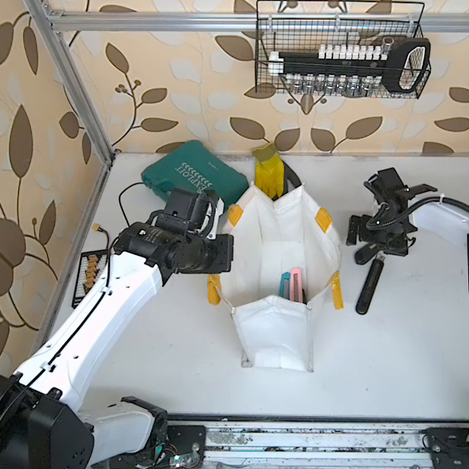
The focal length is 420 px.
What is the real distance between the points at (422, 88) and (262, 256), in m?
0.527
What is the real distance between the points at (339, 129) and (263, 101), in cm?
23.5
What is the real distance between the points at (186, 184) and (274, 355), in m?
0.497
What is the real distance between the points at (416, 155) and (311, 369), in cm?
71.7
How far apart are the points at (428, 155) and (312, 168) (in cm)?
36.4
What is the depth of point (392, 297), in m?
0.952
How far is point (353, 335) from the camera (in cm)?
88.9
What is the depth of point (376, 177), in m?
0.868
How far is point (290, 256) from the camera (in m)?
1.007
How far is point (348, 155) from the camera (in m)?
1.232
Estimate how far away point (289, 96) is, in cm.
111.0
